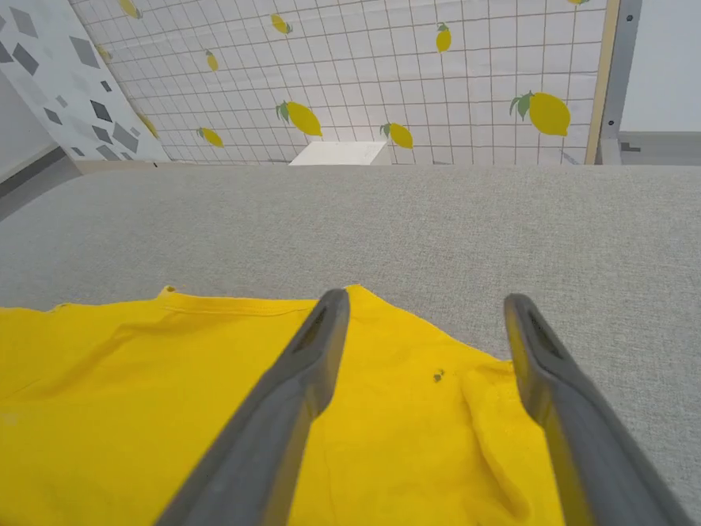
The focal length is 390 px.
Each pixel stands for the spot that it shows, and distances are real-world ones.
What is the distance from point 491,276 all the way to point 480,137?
665 mm

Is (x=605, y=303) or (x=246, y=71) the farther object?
(x=246, y=71)

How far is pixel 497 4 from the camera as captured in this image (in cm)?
64.6

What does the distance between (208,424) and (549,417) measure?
0.613ft

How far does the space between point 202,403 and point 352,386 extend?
83mm

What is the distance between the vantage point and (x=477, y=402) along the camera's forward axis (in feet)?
0.589

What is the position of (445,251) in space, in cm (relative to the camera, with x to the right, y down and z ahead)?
(7.2, -0.9, 28.6)

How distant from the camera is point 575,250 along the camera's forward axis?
0.833ft

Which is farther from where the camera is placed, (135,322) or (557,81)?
(557,81)

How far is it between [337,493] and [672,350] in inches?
7.27

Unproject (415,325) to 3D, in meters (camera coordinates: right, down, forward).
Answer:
(0.040, 0.038, 0.234)

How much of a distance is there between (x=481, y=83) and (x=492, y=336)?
685 millimetres

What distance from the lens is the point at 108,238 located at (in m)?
0.433

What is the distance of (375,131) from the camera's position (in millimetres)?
936

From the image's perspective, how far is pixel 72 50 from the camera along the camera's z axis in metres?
1.162

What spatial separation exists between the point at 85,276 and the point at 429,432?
35.3 centimetres

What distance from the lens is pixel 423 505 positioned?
0.157 metres

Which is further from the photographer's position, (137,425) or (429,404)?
(137,425)

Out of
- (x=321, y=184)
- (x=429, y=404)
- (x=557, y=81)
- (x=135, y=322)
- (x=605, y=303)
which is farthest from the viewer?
(x=557, y=81)

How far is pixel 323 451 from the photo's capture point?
0.184 meters

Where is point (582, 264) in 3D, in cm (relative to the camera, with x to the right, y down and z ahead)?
(15.6, 0.1, 24.2)

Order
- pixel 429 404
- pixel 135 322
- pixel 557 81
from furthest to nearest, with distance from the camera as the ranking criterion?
1. pixel 557 81
2. pixel 135 322
3. pixel 429 404

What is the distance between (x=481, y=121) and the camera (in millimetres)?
799
